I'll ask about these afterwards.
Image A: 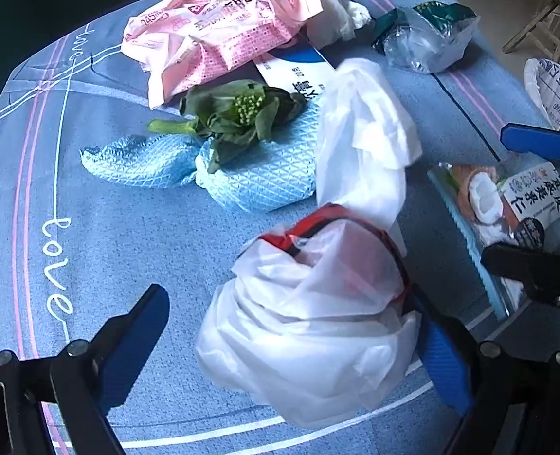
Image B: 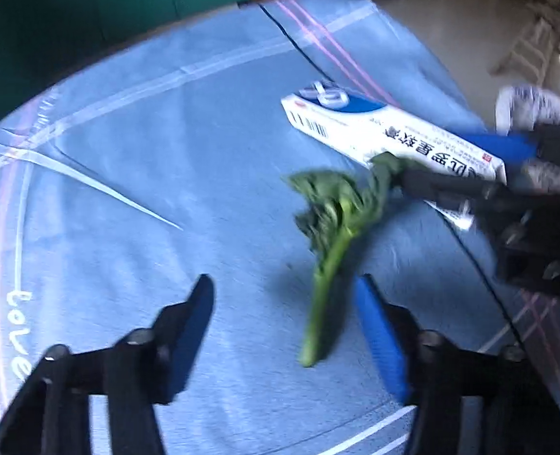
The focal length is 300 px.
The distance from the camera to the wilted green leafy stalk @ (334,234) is 14.0 cm.
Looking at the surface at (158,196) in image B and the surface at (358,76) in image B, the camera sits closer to the surface at (158,196) in image B.
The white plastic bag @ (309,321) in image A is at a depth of 7.3 cm.
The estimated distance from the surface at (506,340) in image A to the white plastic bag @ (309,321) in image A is 12.8 cm.
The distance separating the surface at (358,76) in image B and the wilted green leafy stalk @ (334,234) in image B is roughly 16.6 cm.
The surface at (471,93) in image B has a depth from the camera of 95.3 cm.
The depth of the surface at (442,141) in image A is 16.3 cm.
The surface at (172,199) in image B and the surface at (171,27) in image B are 164.7 cm apart.
